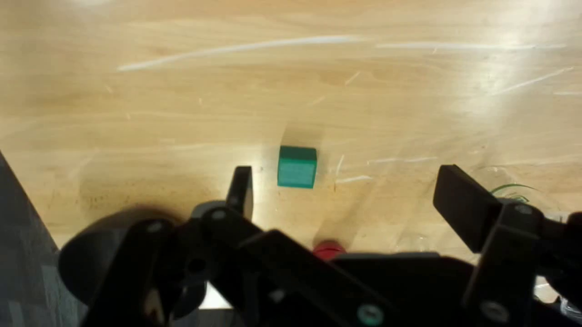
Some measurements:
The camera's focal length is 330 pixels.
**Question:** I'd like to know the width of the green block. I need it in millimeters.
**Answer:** 39 millimeters

